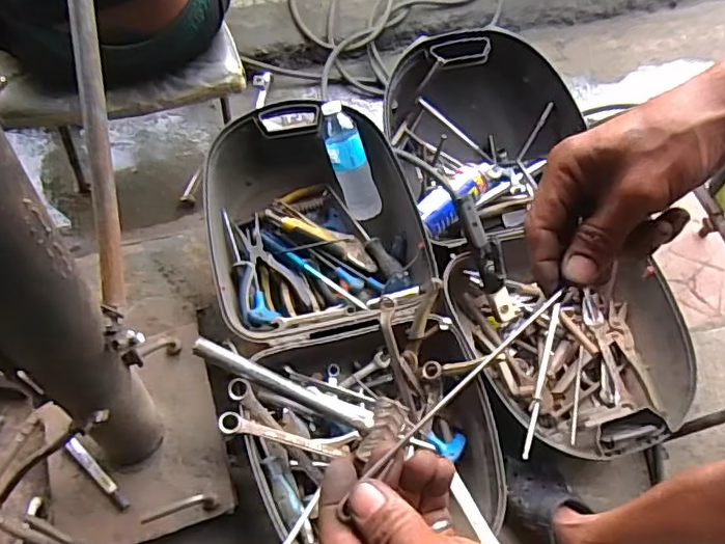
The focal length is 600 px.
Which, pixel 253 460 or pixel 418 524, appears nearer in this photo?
pixel 418 524

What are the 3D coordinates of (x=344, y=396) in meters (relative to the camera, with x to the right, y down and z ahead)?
(-0.028, 0.200, 0.960)

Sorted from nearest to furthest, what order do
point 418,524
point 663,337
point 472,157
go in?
point 418,524, point 663,337, point 472,157

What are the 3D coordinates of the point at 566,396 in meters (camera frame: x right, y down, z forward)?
(0.352, 0.213, 1.024)

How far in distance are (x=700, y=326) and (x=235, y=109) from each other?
1153 millimetres

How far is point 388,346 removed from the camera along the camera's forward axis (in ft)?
3.183

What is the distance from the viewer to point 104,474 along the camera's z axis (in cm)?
87.3

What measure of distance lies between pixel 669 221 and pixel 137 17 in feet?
3.136

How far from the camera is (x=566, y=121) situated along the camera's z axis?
47.43 inches

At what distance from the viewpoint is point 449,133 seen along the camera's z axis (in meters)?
1.174

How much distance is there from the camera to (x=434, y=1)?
5.715 ft

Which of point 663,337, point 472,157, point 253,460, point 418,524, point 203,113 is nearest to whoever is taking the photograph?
point 418,524

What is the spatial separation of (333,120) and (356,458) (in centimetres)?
56.3

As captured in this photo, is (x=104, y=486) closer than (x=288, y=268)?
Yes

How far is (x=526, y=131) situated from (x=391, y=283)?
0.469m

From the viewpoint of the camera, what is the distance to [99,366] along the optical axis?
582 mm

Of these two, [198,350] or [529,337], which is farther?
[529,337]

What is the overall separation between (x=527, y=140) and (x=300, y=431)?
73.6cm

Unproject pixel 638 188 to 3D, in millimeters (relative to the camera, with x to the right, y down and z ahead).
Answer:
(141, -43, 305)

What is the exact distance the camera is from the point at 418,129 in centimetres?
120.0

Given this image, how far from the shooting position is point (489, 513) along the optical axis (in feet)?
2.794

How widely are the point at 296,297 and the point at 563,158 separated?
77.5 centimetres

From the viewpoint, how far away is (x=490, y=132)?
1.238 meters
